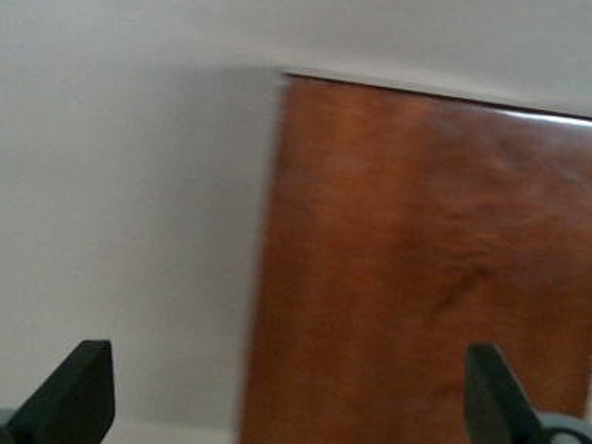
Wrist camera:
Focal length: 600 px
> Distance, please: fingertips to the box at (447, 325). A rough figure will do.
286 mm.
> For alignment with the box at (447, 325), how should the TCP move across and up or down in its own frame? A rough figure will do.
96 mm right, 87 mm down.
